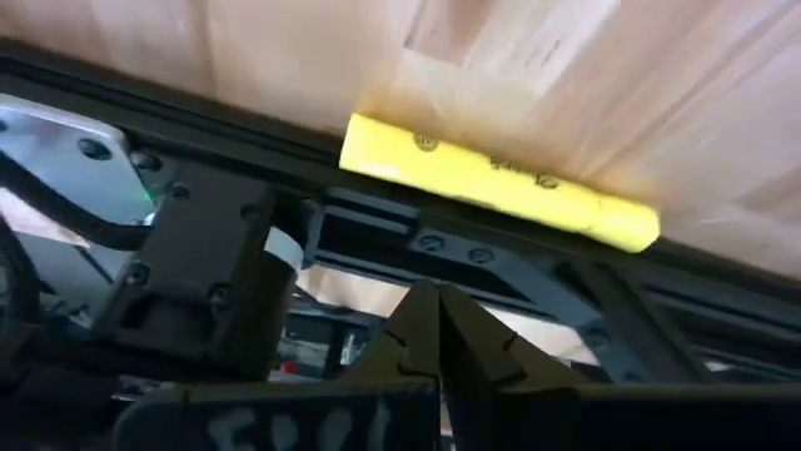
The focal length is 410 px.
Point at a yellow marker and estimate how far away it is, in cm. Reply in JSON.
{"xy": [499, 182], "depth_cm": 13.6}
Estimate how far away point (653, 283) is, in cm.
16.7
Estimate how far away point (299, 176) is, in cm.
13.5
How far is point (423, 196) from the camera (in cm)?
14.3
